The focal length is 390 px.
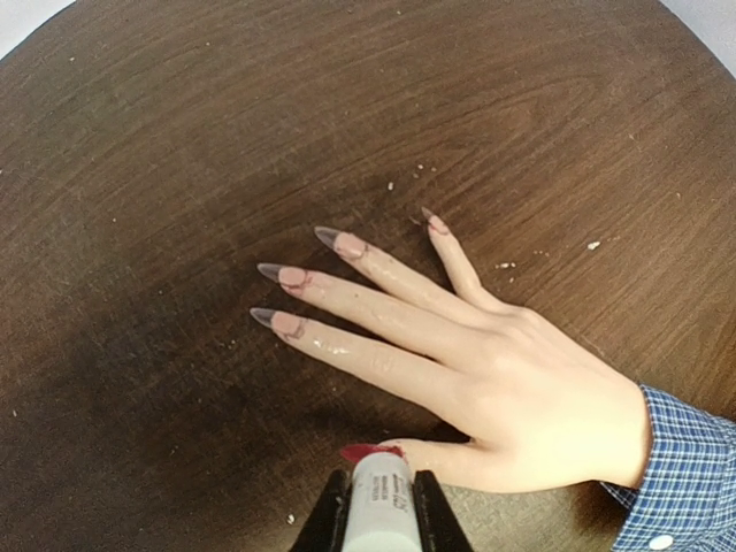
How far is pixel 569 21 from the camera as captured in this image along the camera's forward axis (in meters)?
0.261

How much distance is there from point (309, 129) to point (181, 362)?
0.152 metres

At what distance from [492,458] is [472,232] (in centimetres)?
11.6

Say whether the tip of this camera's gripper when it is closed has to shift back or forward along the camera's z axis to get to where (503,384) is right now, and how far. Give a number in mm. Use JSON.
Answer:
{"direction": "forward", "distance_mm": 54}

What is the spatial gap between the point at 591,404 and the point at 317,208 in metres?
0.167

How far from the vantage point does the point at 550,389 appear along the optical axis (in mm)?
148

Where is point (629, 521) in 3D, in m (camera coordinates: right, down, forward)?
(0.118, 0.110, 0.133)

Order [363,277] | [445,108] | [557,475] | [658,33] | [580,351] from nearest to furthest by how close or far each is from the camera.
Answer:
[557,475]
[580,351]
[363,277]
[445,108]
[658,33]

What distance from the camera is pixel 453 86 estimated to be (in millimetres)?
230

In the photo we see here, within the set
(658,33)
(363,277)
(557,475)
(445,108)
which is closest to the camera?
(557,475)

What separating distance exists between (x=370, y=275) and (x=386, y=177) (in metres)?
0.073

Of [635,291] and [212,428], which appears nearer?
[212,428]

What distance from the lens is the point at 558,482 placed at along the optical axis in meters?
0.145

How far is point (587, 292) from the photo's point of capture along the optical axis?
198 millimetres

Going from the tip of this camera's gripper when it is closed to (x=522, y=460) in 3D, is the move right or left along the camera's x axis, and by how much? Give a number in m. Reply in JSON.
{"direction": "right", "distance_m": 0.059}

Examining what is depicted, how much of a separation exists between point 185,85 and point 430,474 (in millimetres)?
277

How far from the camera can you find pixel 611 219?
211 mm

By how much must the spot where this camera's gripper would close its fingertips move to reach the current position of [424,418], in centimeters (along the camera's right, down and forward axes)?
(2.1, 1.0, 8.7)

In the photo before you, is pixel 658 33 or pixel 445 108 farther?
pixel 658 33

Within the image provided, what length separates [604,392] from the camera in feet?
0.492

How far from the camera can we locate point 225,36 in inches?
9.42

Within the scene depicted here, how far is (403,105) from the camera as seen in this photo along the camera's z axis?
22.4 centimetres

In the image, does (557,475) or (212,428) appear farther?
(212,428)

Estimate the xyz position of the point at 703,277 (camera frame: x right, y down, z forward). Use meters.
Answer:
(0.226, -0.007, 0.205)

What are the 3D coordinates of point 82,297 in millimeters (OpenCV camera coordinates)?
(-178, 6, 187)

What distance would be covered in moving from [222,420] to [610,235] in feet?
0.799

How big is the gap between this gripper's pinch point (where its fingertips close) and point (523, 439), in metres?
0.078
